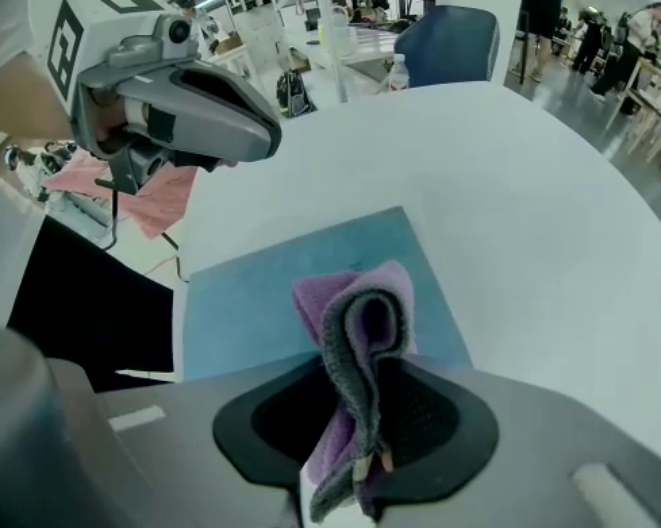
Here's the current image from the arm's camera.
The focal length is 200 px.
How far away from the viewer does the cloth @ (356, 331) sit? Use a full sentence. In camera coordinates, the cloth @ (356, 331) has a depth of 9.3 centimeters.
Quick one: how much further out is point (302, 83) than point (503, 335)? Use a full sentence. With point (503, 335) set to zero depth, point (302, 83) sits at 140.0 centimeters.
